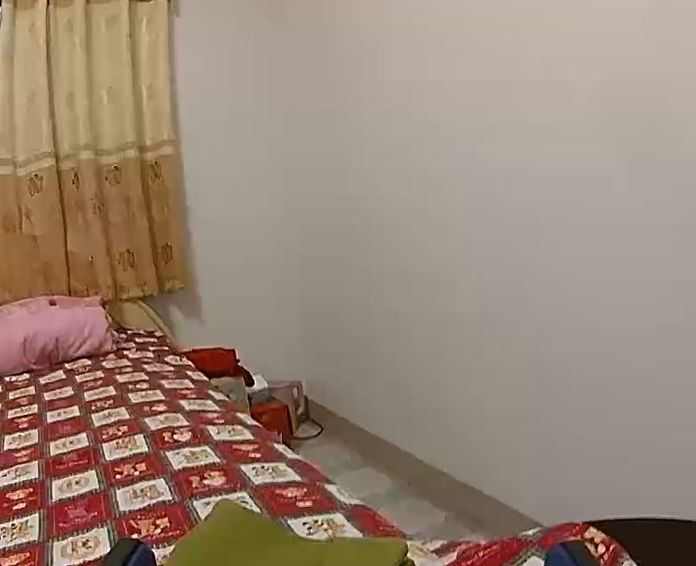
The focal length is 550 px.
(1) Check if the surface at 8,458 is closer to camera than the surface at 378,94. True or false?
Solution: true
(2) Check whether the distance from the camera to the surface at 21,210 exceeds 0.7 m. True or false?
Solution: true
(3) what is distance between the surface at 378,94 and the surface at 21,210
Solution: 1.32 m
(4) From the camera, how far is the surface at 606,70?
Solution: 1.05 m
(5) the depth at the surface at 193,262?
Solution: 2.20 m
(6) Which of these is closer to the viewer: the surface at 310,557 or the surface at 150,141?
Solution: the surface at 310,557
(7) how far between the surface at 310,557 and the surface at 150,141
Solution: 1.93 m
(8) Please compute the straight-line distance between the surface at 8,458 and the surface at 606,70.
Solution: 1.41 m
